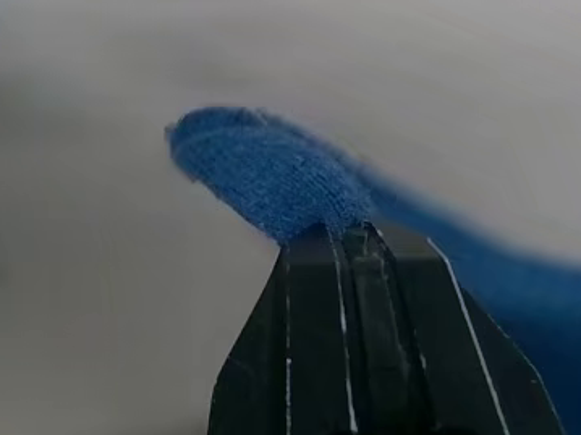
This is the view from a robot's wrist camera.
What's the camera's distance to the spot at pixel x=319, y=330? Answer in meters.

0.067 m.

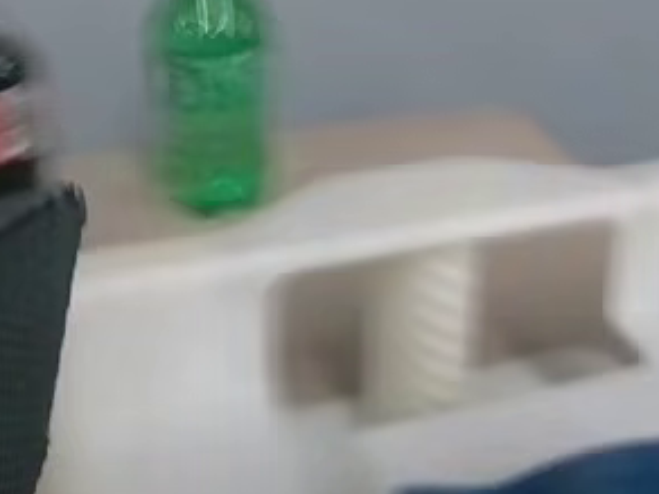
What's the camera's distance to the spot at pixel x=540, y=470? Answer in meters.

0.214 m.

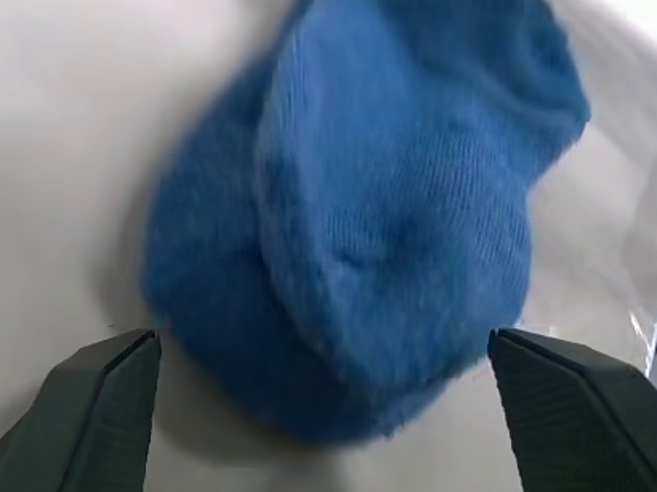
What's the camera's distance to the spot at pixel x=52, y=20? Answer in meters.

0.133 m.

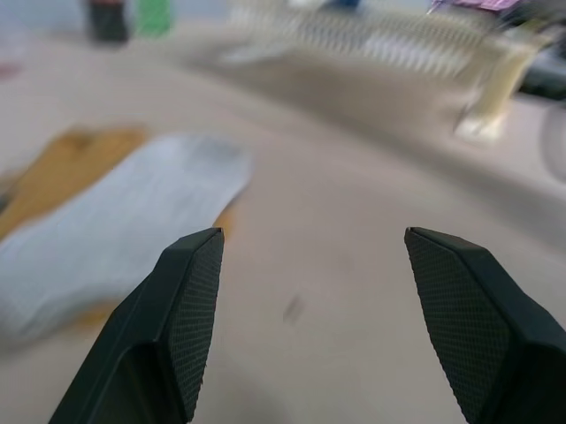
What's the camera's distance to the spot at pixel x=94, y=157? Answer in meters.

0.235 m.

